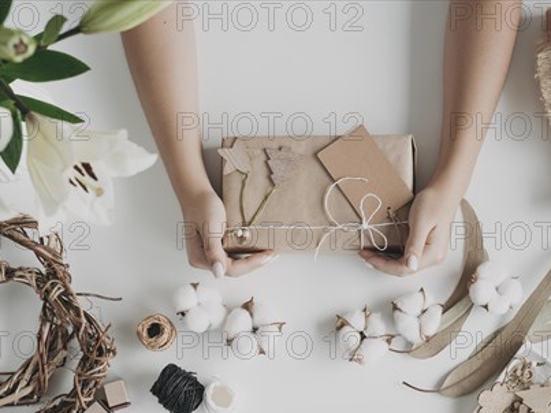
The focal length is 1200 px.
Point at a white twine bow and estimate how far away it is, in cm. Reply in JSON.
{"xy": [358, 223], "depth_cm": 143.5}
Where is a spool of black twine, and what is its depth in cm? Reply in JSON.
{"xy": [178, 390], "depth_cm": 144.7}
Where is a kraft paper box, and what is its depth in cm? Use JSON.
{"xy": [317, 192], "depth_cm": 144.2}
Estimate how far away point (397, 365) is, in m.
1.48
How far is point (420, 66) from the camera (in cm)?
148.5
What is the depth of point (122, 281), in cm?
149.3
